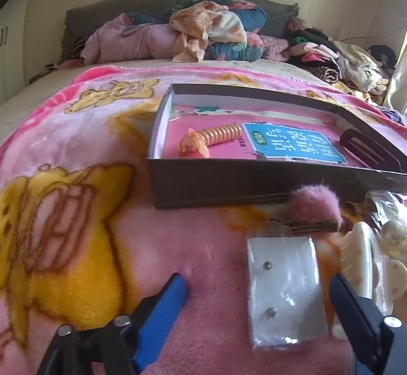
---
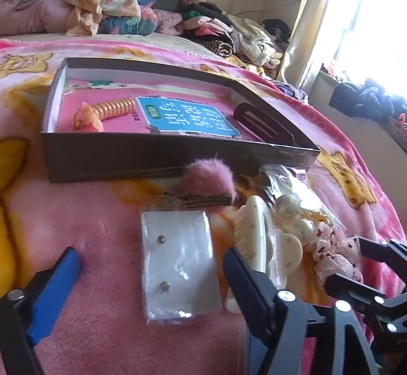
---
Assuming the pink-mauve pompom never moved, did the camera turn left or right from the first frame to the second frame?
Right
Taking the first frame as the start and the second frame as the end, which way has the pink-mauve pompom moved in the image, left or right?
Left
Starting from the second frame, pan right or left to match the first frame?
Left
